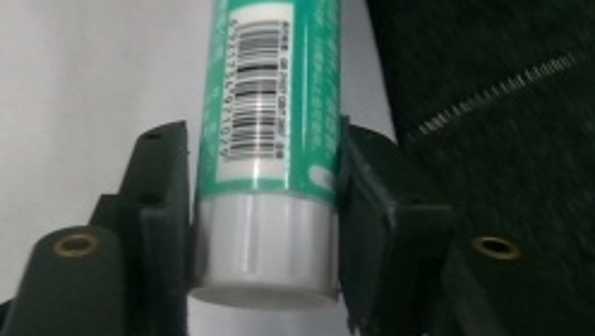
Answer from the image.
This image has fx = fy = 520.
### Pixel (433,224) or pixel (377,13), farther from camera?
pixel (377,13)

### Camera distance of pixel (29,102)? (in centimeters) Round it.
18cm

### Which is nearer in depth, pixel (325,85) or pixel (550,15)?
pixel (325,85)

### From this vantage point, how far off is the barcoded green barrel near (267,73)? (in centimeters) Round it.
10cm

